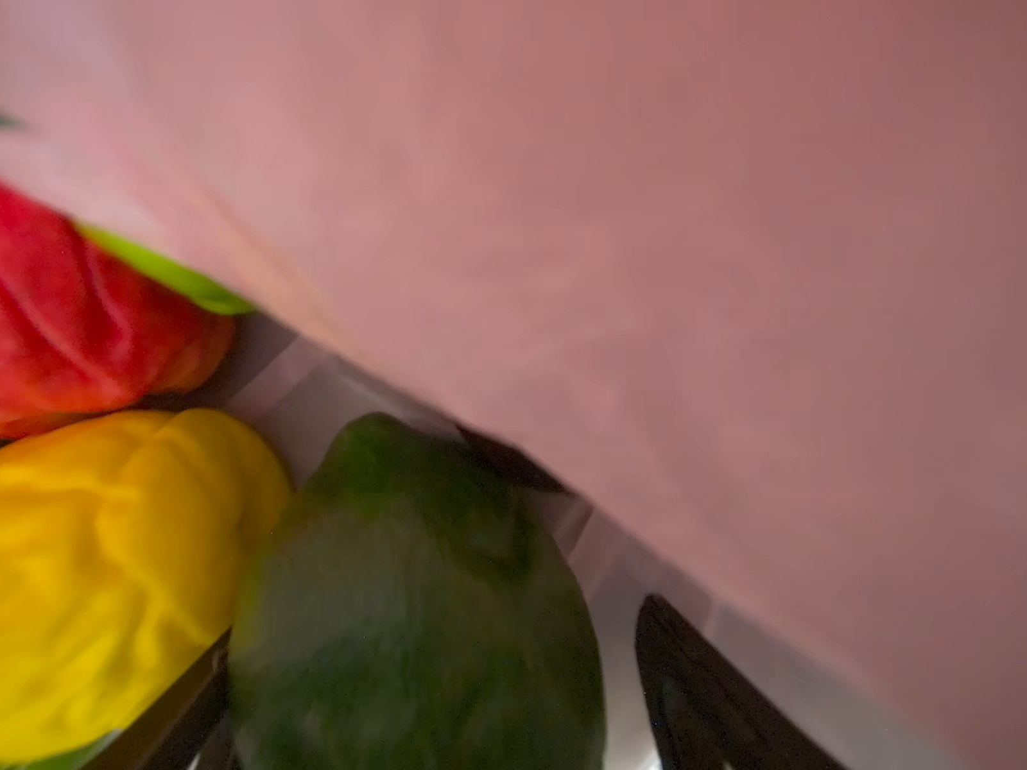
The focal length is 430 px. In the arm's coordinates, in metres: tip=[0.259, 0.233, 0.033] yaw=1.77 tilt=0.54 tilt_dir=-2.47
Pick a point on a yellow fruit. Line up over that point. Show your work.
Yellow fruit: pixel (66, 581)
Going straight down, the gripper lands at: (470, 579)
Gap right in the picture: about -0.066 m
Gap up in the picture: about 0.014 m
Picture right, in the arm's axes = (cos(yaw), sin(yaw)) = (cos(1.77), sin(1.77)) = (-0.198, 0.980)
Picture up, in the arm's axes = (-sin(yaw), cos(yaw)) = (-0.980, -0.198)
Move = gap right * picture right + gap up * picture up = -0.066 * (-0.198, 0.980) + 0.014 * (-0.980, -0.198) = (-0.001, -0.067) m
New position = tip + move = (0.259, 0.233) + (-0.001, -0.067) = (0.258, 0.166) m
Distance to move = sqrt((-0.001)^2 + (-0.067)^2) = 0.067 m
Lined up to begin with (within 0.02 m)? 0.067 >= 0.02, so no
